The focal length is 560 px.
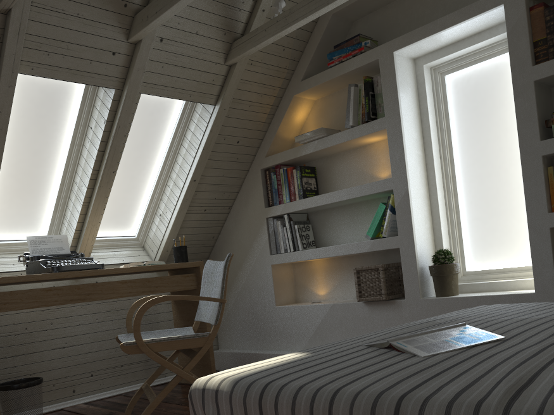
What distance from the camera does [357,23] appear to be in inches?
138

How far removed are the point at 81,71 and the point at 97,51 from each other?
122 mm

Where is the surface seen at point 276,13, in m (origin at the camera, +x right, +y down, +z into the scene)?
(0.00, -0.99, 3.04)

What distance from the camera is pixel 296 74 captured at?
3596 millimetres

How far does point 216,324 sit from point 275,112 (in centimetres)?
171

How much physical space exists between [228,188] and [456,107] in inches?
61.9

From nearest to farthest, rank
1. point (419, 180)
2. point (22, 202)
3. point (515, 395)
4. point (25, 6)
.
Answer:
point (515, 395) → point (25, 6) → point (419, 180) → point (22, 202)

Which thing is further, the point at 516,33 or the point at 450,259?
the point at 450,259

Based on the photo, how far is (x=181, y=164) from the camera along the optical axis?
144 inches

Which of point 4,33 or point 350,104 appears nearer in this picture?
point 4,33

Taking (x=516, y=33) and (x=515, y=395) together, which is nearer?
(x=515, y=395)

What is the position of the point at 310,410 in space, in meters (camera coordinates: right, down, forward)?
(0.06, 0.36, 0.96)

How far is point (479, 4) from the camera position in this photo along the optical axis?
2737 millimetres

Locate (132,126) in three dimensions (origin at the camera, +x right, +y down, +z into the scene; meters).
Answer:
(-0.88, -0.48, 3.47)

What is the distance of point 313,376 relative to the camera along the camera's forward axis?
1086 millimetres

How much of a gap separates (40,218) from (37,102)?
78 cm

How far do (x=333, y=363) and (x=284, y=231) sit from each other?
2499 millimetres

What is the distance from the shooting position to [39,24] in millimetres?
2564

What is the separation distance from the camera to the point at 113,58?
2857 millimetres

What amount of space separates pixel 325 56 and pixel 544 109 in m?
1.42

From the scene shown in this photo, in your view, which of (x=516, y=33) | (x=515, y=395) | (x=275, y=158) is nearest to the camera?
(x=515, y=395)

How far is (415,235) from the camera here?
2.97 metres

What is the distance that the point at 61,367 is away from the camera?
3.35 metres
